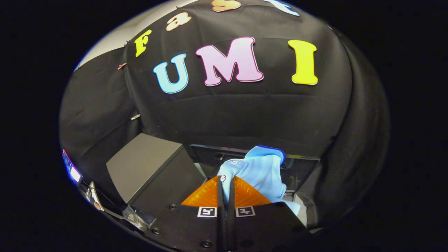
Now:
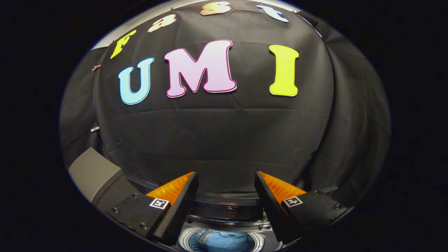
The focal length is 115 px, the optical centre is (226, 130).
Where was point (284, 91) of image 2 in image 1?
[305, 80]
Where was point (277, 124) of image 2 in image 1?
[299, 108]
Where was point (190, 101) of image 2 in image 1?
[226, 89]
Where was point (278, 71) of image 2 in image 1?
[298, 63]
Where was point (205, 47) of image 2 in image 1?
[231, 44]
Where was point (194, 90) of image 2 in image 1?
[228, 80]
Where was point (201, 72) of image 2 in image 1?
[232, 66]
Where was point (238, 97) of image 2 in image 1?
[265, 85]
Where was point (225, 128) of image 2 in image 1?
[256, 110]
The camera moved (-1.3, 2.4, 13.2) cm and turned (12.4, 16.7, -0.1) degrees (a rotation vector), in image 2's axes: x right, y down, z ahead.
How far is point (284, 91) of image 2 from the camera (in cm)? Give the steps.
Same point in image 1: (305, 80)
Lens distortion: too large to triangulate
Depth ≈ 46.3 cm
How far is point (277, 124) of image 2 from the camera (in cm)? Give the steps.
Same point in image 1: (299, 108)
Lens distortion: too large to triangulate
Depth ≈ 53.2 cm
